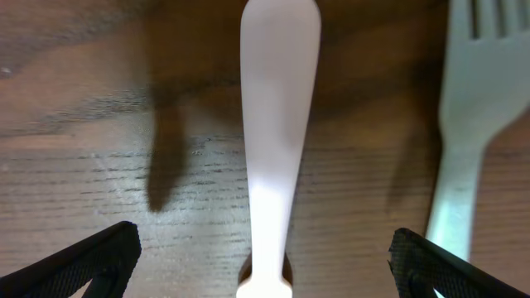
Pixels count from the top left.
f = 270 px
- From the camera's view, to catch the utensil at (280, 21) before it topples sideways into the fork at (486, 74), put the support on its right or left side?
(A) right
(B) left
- (A)
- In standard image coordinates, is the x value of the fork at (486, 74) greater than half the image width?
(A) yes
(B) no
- (A)
